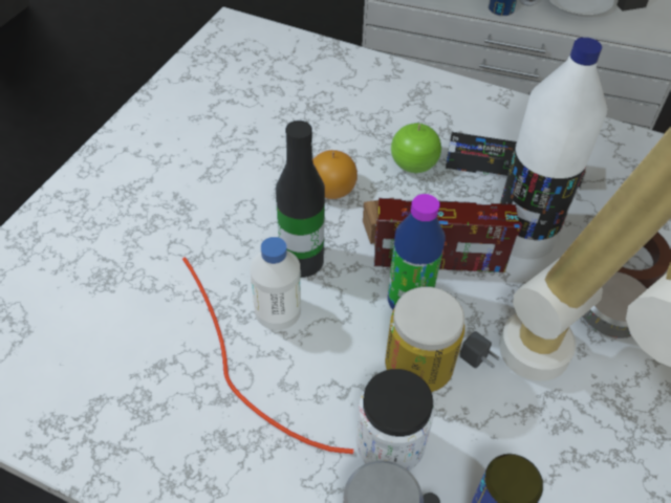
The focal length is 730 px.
The charger @ (477,350) — depth?

about 861 mm

With the spot at (328,494) as zero, what's the depth of the spot at (117,241)?

about 217 mm

What's the distance from my viewpoint to the bottle @ (416,249)?

about 832 mm

